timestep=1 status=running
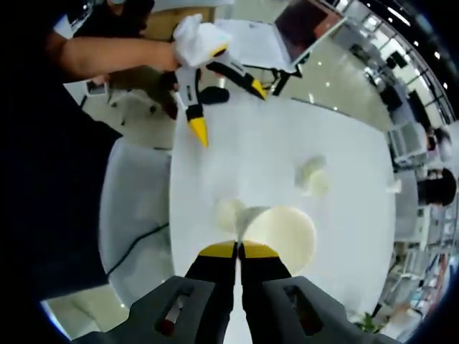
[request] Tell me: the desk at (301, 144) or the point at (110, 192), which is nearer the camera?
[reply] the point at (110, 192)
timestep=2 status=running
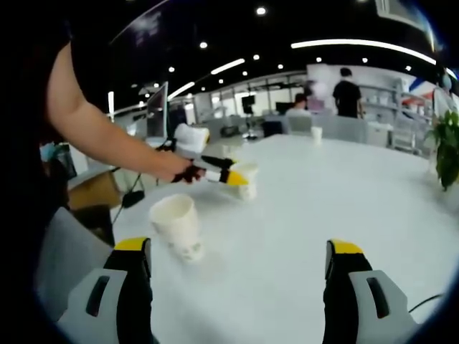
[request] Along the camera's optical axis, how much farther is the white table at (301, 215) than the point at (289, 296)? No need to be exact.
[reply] roughly 15 cm
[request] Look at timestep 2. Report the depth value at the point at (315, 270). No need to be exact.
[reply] roughly 17 cm
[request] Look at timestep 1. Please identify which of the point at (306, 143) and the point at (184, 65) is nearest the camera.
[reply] the point at (184, 65)
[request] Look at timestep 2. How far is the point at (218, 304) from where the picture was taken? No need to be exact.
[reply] roughly 15 cm
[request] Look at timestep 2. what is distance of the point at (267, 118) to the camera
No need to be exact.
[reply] roughly 451 cm
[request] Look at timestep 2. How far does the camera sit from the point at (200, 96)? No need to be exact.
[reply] roughly 522 cm
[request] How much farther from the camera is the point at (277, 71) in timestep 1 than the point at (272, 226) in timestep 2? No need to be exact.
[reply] 5 cm
